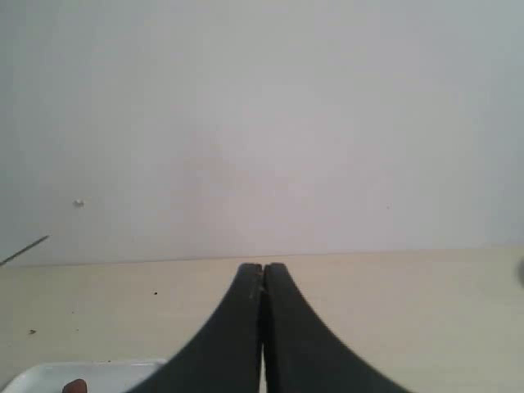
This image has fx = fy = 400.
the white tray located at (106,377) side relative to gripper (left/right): Left.
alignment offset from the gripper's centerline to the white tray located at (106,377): Left: 173 millimetres, down: 296 millimetres.
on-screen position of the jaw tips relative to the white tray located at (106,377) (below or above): Above.
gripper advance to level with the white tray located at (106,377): 257 millimetres.
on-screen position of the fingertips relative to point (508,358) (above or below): Above.
